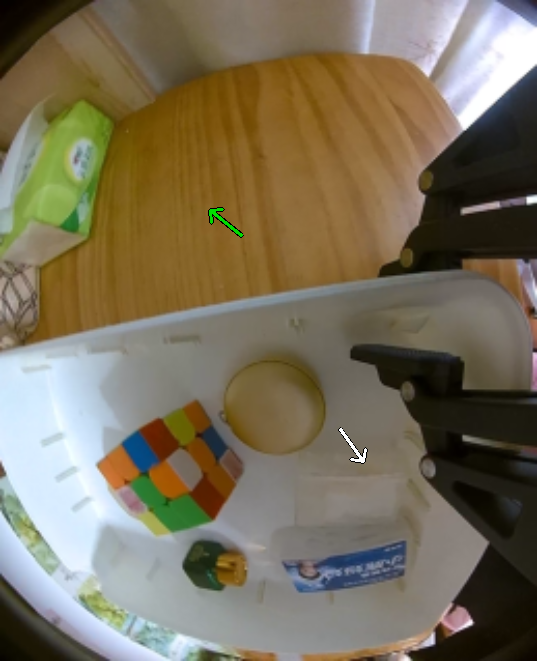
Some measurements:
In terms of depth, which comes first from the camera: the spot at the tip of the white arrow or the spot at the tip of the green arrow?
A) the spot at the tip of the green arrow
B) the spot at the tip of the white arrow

B) the spot at the tip of the white arrow

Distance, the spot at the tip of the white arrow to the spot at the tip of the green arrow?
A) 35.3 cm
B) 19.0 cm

B) 19.0 cm

